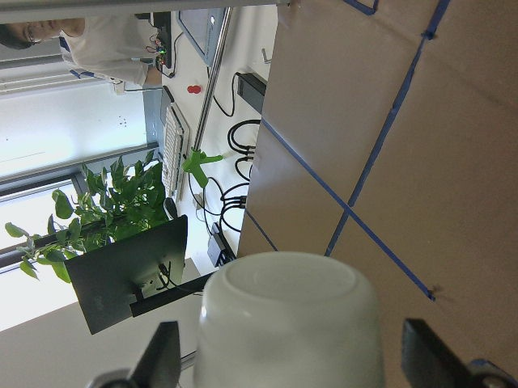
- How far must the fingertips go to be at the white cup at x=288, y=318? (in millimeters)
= 49
